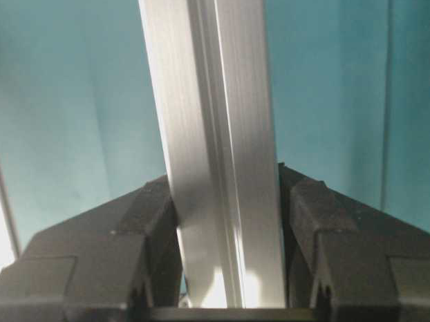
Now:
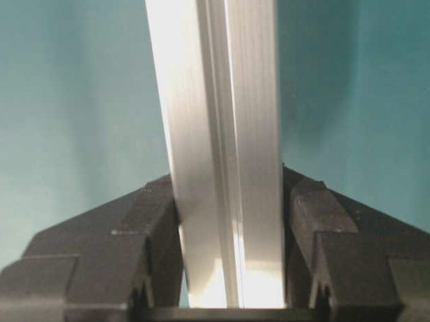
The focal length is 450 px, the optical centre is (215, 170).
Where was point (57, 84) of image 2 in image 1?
[143, 67]
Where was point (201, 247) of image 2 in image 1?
moved
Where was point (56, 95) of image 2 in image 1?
[142, 73]
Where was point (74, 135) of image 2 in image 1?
[150, 94]
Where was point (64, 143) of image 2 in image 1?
[144, 99]
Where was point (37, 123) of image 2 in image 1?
[131, 88]
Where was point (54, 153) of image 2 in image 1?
[139, 104]
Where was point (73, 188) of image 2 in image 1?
[147, 124]
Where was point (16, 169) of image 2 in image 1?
[118, 113]
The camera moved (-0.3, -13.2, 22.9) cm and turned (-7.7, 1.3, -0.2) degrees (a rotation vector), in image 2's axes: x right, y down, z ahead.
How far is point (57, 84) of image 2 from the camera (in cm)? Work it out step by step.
Match in image 1: (143, 67)
Lens distortion: small
Without the rotation = (143, 67) rotated by (7.7, -1.3, 0.2) degrees = (130, 0)
Disparity in y = 0 − 84 = -84 px
Pixels from centre = 0 − 170 = -170 px
Depth = (focal length × move down − pixels from centre × move ahead) ÷ disparity = (450 × (-13.2) − (-170) × 22.9) ÷ (-84) = (-5940 − (-3893)) ÷ (-84) = -2047 ÷ (-84) = 24.4 cm
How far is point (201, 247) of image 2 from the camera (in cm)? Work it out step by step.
Match in image 1: it moved, so can't triangulate
Estimated depth ≈ 12.2 cm
